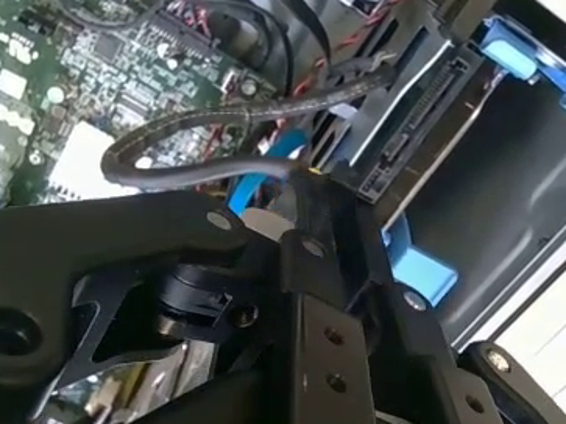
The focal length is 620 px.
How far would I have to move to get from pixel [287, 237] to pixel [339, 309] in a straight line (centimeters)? Somewhere around 2.5 cm.
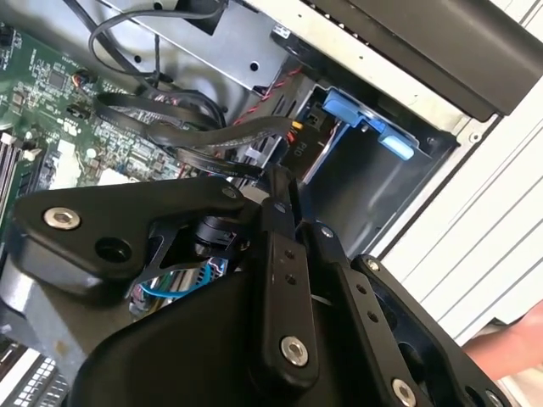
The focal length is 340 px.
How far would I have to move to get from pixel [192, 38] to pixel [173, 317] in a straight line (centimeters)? Somewhere around 17.1 cm.
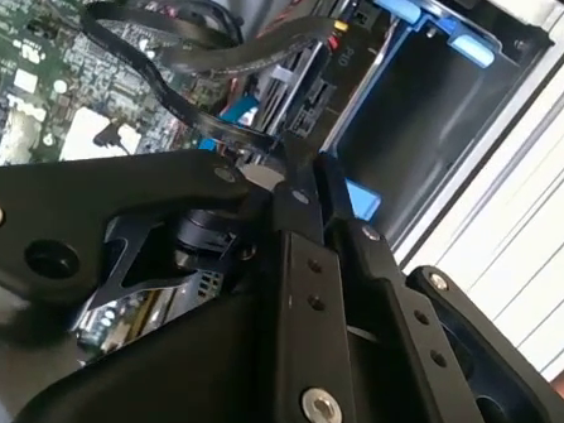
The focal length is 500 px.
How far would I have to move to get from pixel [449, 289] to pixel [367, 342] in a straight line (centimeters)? Somewhere around 3.3 cm.
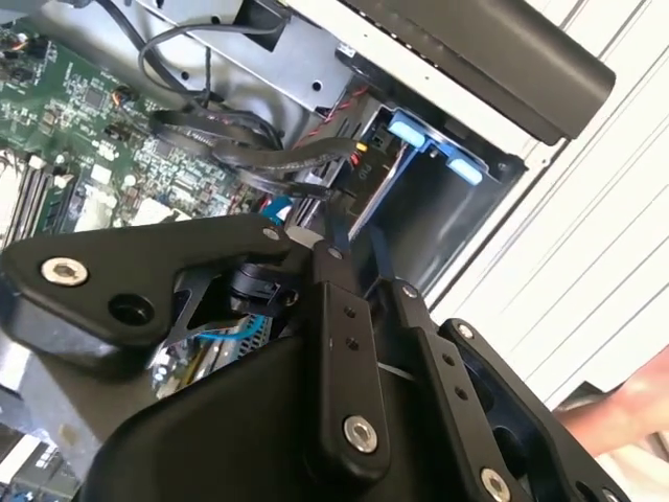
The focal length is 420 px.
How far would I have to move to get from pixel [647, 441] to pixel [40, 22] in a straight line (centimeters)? Somewhere around 94.5 cm.
